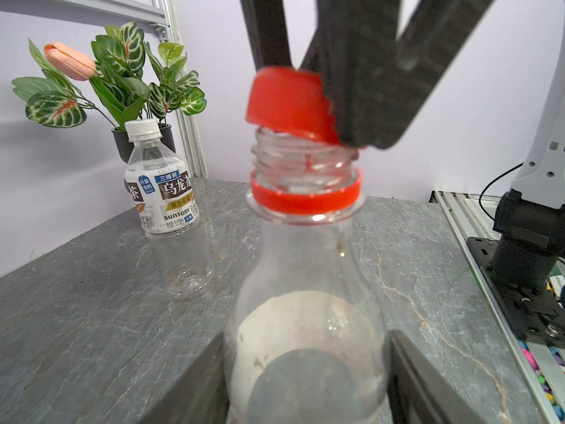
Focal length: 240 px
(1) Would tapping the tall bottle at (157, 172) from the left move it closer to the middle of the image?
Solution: Yes.
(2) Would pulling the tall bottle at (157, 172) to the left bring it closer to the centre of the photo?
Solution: No.
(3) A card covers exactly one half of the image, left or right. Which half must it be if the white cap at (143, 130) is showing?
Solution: Right.
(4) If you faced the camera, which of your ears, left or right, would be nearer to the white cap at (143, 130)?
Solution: Right.
